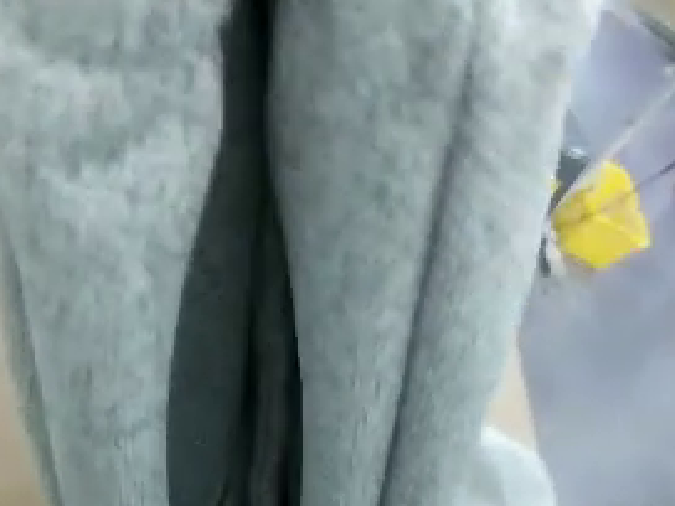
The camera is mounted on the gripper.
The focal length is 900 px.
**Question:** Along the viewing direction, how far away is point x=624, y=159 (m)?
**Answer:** Approximately 3.412 meters.

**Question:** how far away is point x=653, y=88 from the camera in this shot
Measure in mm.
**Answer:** Approximately 4171 millimeters.

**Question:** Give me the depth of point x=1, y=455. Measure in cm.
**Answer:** Approximately 42.4 centimeters.

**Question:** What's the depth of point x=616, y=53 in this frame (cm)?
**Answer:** Approximately 420.1 centimeters.

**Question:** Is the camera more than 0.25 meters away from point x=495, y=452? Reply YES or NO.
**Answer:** YES.

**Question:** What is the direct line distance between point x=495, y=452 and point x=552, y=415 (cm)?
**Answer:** Approximately 160.8 centimeters.

